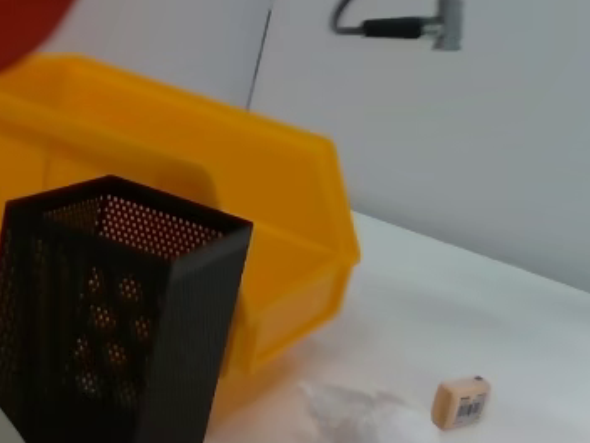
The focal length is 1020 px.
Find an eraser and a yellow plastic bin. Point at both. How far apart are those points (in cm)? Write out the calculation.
Eraser: pixel (460, 401), depth ≈ 53.5 cm
Yellow plastic bin: pixel (54, 123), depth ≈ 47.9 cm
Difference in the image plane ≈ 24.0 cm
Depth difference = 53.5 - 47.9 = 5.6 cm
Straight-line distance = √(difference in the image plane² + depth difference²) = √(24.0² + 5.6²) = 24.6 cm
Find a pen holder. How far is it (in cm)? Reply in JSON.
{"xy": [118, 274], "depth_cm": 37.6}
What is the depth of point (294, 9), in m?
0.922
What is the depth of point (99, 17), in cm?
69.0
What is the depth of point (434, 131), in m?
0.900
